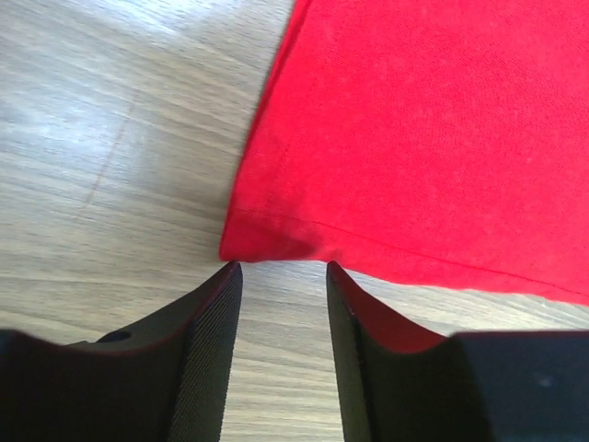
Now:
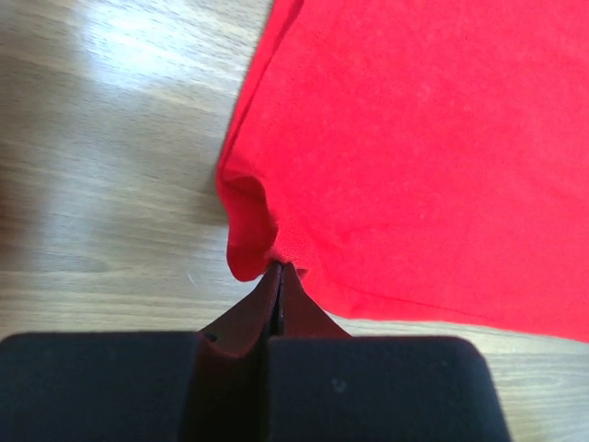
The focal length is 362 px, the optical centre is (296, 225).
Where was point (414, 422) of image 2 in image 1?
on the gripper
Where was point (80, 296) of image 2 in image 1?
out of view
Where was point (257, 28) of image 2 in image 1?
out of view
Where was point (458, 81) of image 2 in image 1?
out of view
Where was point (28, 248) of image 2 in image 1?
out of view
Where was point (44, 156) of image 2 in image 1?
out of view
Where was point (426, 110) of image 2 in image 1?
out of view
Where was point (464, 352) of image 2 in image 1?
on the gripper
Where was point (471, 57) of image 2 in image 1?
out of view
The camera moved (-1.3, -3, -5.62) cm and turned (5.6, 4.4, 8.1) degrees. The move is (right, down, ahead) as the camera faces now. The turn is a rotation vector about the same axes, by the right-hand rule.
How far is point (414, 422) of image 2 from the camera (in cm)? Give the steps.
In image 1: it moves with the camera, so can't triangulate
Estimated depth ≈ 2.9 cm
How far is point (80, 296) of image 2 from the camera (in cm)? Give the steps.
In image 1: out of view, so can't triangulate
Estimated depth ≈ 16.7 cm
